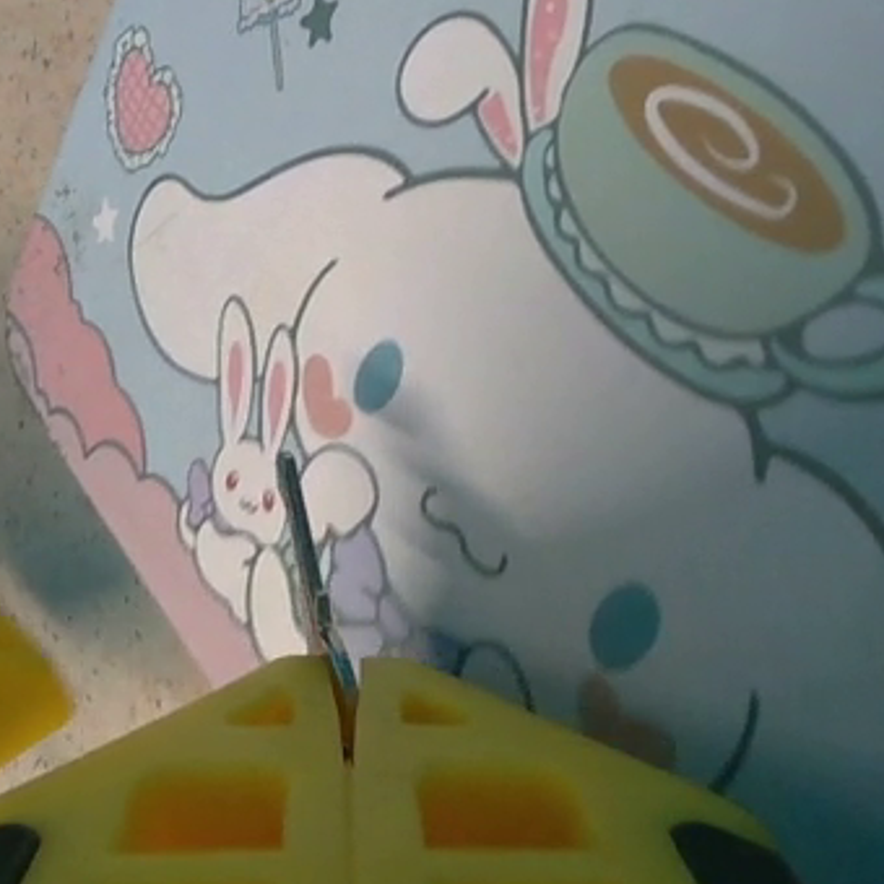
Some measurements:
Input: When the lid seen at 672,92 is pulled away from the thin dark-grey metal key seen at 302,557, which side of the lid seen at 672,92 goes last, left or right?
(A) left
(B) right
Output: (A) left
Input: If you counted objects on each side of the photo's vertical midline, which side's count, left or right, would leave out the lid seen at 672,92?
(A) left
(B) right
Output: (A) left
